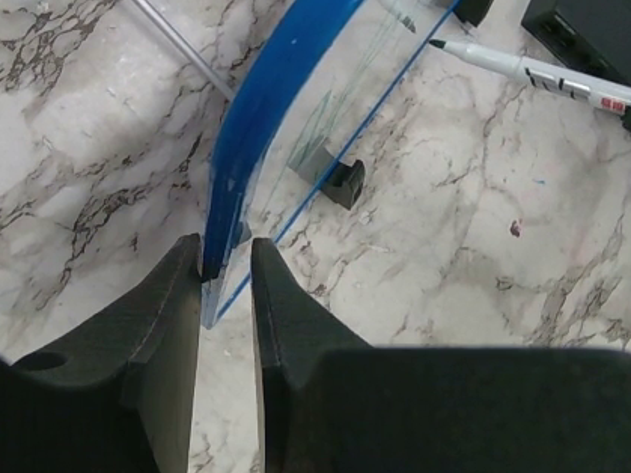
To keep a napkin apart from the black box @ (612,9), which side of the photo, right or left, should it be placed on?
left
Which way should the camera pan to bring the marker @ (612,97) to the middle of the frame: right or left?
right
